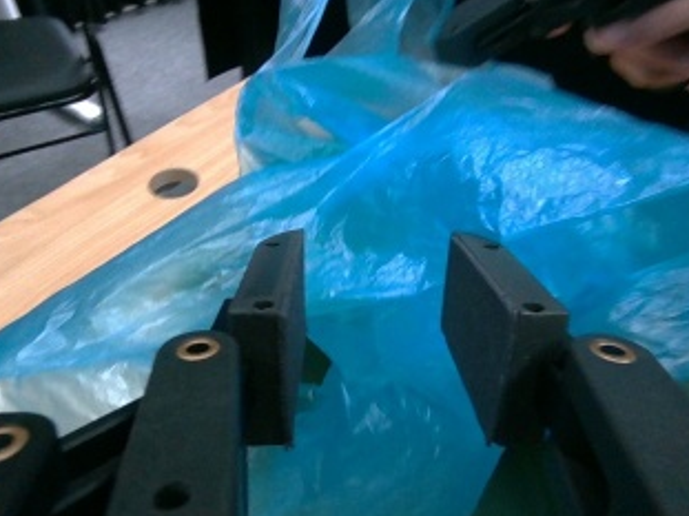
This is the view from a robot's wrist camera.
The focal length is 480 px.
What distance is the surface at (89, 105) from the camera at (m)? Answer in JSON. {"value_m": 1.58}
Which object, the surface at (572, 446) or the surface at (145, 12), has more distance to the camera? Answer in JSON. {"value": "surface at (145, 12)"}
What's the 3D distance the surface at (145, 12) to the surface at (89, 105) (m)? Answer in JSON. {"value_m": 0.96}
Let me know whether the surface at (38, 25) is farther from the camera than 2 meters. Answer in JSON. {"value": false}
